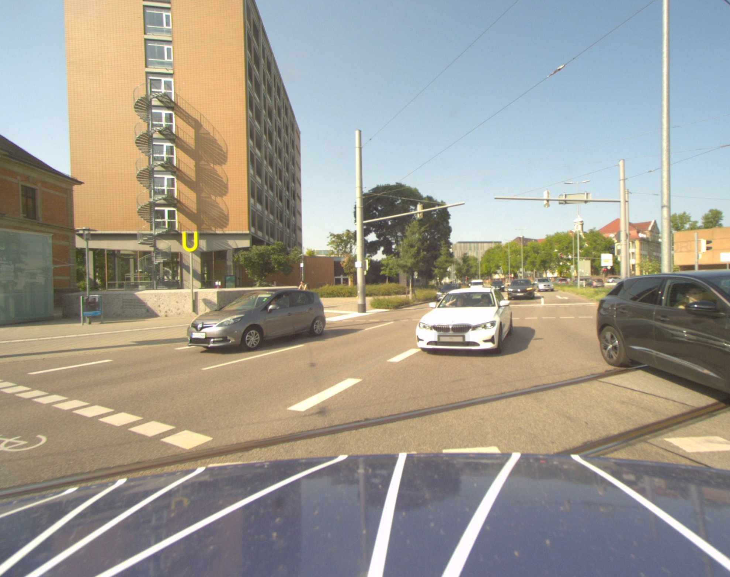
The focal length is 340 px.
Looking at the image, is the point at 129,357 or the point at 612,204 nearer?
the point at 129,357

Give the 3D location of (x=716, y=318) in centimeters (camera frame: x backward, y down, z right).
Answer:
(-428, 44, 508)

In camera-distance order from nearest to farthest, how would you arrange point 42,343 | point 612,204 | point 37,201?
point 42,343, point 612,204, point 37,201

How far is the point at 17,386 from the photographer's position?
740cm

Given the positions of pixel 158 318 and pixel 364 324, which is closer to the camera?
pixel 364 324

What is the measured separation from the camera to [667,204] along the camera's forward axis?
28.2ft

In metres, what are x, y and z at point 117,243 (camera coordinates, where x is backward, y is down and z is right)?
(-40.50, -4.98, -26.84)

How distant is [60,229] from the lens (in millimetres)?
30506

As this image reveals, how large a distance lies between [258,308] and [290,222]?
2329 inches

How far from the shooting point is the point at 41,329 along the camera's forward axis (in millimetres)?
15873

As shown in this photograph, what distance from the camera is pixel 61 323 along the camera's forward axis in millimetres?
17959

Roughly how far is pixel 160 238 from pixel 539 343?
42605 millimetres

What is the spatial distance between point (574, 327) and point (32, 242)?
78.6 feet

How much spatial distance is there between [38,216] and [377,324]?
29.9 m

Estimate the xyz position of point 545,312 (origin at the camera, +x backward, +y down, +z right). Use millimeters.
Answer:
(-16182, 1235, 9302)

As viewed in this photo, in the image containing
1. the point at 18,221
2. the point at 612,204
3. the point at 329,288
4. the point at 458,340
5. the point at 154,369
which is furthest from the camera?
the point at 329,288

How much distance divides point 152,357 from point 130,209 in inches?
1479

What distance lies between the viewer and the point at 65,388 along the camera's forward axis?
7012 millimetres

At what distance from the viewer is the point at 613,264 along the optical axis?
5895 centimetres

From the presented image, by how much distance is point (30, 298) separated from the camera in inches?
689

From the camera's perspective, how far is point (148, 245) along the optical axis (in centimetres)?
4060

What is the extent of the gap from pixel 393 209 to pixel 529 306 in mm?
42560

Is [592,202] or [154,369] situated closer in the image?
[154,369]
